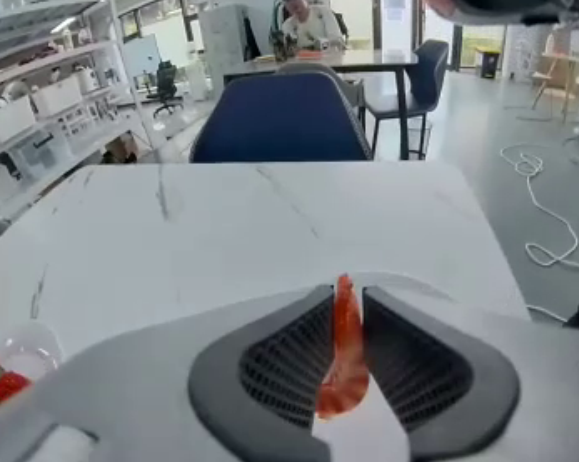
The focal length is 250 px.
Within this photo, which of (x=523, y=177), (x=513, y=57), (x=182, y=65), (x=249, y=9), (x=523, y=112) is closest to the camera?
(x=523, y=177)

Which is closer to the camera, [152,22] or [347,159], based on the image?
[347,159]

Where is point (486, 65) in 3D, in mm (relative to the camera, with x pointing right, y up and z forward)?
(3368, 2775, 2862)

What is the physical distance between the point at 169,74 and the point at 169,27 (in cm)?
154.0

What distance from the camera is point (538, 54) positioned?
212.6 centimetres

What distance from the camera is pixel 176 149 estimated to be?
252.2 centimetres

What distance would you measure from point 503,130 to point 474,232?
2.625 metres

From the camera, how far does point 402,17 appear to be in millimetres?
3172

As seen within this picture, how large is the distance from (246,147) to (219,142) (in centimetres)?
7.8

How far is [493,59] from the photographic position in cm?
273.7

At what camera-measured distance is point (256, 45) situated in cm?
417.6

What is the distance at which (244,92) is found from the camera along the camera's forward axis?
595 millimetres

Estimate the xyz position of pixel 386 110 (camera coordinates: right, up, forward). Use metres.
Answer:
(0.556, 0.700, 1.284)

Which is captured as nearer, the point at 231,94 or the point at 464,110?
the point at 231,94

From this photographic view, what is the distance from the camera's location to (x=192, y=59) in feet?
15.632

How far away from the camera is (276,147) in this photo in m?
0.583

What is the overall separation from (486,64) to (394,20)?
6.304 ft
